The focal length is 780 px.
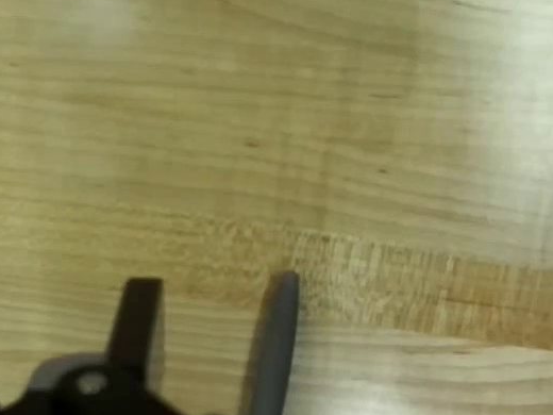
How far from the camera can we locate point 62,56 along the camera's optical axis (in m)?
0.21

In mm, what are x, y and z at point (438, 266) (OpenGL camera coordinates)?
(49, -18, -237)

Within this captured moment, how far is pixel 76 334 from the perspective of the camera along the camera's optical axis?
0.23 m

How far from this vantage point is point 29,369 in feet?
0.74

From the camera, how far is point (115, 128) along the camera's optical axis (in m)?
0.22

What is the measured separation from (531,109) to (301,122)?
0.223 ft

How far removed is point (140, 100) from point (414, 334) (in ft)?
0.35

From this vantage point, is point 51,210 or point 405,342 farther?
point 405,342

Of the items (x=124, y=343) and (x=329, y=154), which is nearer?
(x=124, y=343)

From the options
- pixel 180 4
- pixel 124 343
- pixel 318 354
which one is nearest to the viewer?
pixel 124 343

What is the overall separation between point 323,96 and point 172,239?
60 mm

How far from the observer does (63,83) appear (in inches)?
8.44

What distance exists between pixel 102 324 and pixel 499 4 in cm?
14.7

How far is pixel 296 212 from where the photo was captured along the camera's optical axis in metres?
0.23

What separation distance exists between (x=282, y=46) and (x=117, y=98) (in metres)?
0.05

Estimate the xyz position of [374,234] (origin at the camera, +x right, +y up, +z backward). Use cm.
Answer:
(2.9, -0.8, -23.3)

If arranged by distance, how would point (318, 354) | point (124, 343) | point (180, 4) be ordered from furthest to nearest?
point (318, 354) → point (180, 4) → point (124, 343)

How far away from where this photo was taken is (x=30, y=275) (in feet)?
0.72

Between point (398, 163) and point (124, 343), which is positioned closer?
point (124, 343)

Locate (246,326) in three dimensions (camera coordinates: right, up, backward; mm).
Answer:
(-9, -36, -232)

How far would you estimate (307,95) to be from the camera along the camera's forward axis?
22.4 cm

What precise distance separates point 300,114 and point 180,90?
0.114 feet

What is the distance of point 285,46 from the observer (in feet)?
0.73
